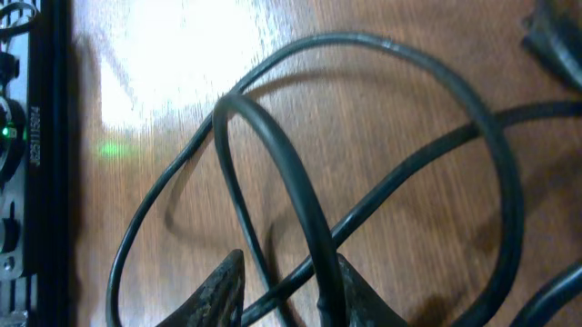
How far is the surface at (33, 73) from where the picture was taken (cm)? A rough figure will do.
22
Depth-wise, which is further back, the surface at (311, 20) or the surface at (388, 99)?
surface at (311, 20)
Is the surface at (110, 178) set back farther from the camera than the surface at (362, 195)?
yes
For the surface at (34, 187) and the surface at (355, 76), whose distance to the camera is larger?
surface at (34, 187)
